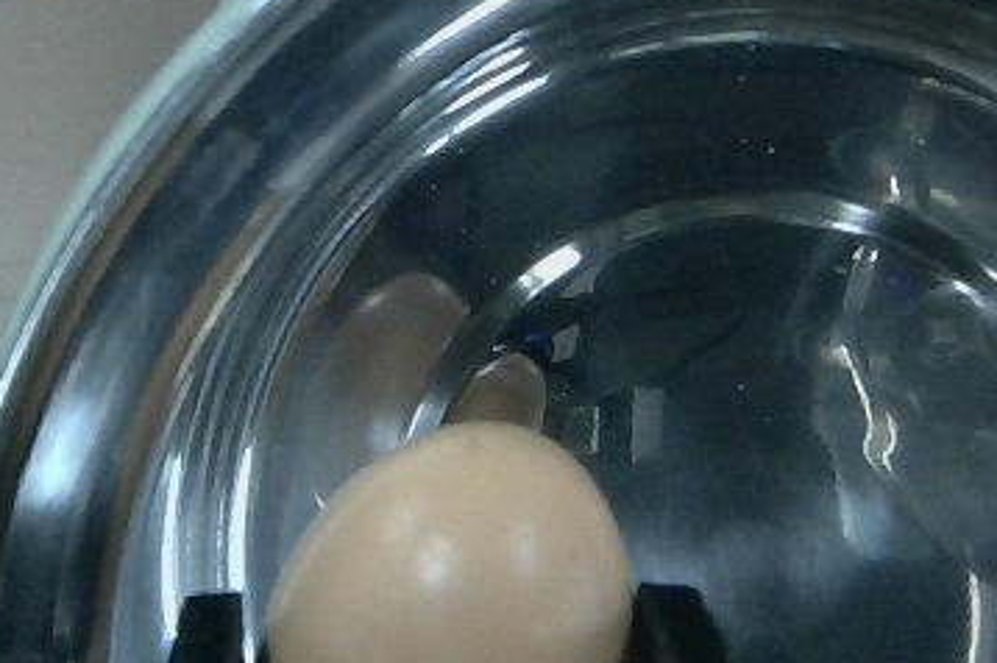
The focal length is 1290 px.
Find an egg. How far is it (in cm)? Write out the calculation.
Location: (449, 614)
Edge pixels: (267, 641), (626, 653)
Span in pixels = √((626 - 267)² + (653 - 641)²) = 359 px
Real span ≈ 4.1 cm
Depth = focal length × real span / span in pixels = 1290 × 4.1 / 359 = 14.7 cm
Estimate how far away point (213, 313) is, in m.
0.17
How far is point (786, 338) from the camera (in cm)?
23.7
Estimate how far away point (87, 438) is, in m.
0.16
